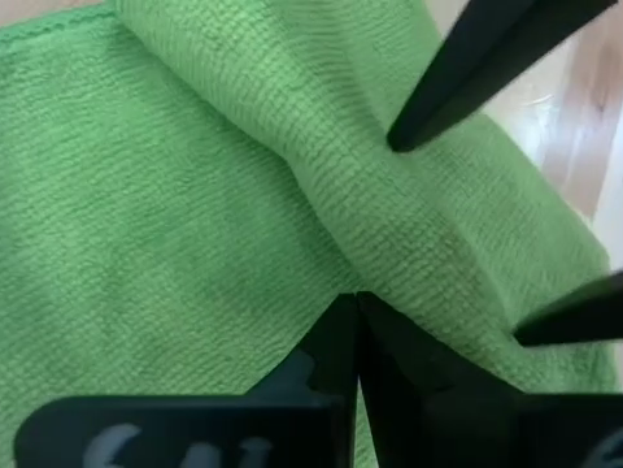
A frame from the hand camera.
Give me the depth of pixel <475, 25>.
about 7.9 cm
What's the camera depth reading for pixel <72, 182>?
about 10.4 cm
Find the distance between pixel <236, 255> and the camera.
about 11.7 cm
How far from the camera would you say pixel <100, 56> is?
about 11.1 cm
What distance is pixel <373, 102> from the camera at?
about 11.6 cm
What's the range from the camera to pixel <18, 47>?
about 10.3 cm
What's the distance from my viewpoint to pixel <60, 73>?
about 10.7 cm
